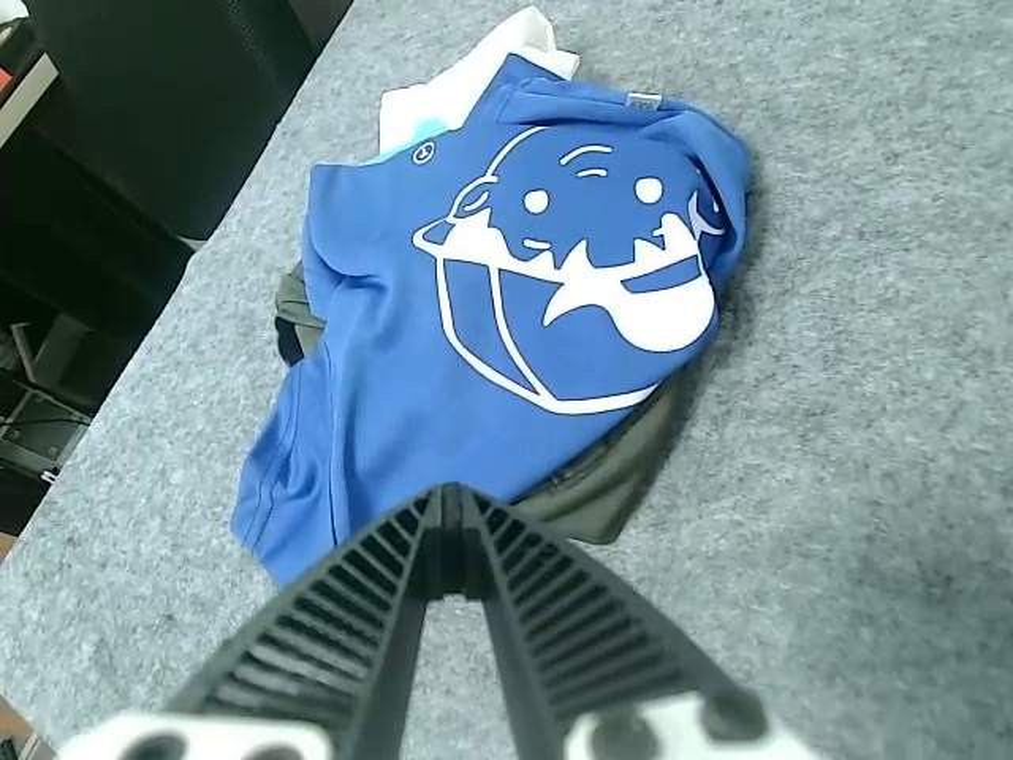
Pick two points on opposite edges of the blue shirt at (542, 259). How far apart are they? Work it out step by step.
Physical size ≈ 23.9 cm
Endpoints: (269, 415), (742, 146)
Apparent size = √((742 − 269)² + (415 − 146)²) = 544 px
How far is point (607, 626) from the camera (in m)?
0.093
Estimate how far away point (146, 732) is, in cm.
7.1
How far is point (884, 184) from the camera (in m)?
0.282
